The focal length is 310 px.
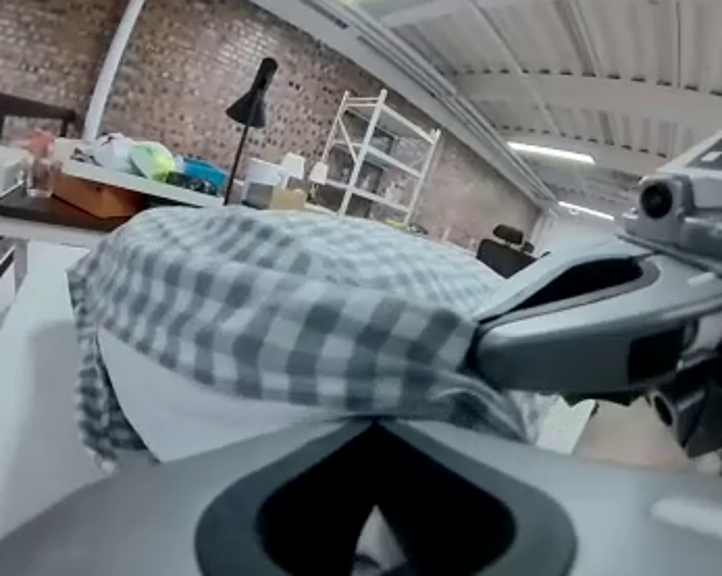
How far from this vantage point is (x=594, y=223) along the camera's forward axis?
478.0 centimetres

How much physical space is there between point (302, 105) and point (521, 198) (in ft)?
16.432

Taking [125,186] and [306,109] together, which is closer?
[125,186]

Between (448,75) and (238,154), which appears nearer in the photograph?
(238,154)

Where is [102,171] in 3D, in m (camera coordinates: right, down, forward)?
(-0.556, -0.241, 0.540)

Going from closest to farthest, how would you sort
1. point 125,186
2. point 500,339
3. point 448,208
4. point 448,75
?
point 500,339 < point 125,186 < point 448,75 < point 448,208

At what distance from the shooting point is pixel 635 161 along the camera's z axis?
3249 millimetres

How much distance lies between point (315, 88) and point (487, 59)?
1.979m

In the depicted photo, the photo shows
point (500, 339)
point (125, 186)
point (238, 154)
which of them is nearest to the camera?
point (500, 339)

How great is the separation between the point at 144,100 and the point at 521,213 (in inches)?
261.83

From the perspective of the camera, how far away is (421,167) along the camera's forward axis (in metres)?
4.070

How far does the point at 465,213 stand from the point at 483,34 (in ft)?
9.947

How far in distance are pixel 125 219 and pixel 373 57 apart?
11.323 ft

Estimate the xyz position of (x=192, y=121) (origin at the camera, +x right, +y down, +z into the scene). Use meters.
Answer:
(-1.469, -1.422, 2.325)

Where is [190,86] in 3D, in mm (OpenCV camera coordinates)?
(-1461, -1691, 2179)

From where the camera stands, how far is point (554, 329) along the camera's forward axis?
3.80 inches

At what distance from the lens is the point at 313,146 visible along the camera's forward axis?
3.119 metres

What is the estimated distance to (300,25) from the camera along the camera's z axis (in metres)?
2.431

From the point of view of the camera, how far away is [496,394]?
10.7cm

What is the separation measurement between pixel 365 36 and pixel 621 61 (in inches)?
98.82

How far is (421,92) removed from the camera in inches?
140.85

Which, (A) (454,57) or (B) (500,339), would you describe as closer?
(B) (500,339)

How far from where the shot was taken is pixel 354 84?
3.070 m
